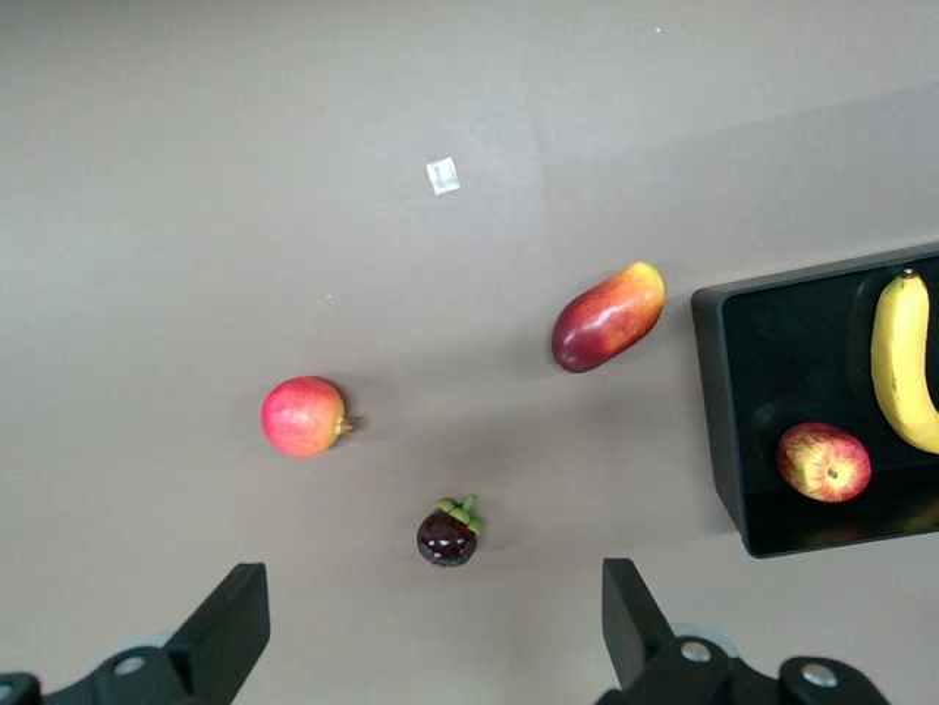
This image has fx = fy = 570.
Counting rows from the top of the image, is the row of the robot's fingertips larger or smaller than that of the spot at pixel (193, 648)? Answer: smaller
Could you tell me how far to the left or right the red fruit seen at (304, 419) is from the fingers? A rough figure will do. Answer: 15 centimeters to the left
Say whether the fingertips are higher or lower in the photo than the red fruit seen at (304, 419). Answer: lower
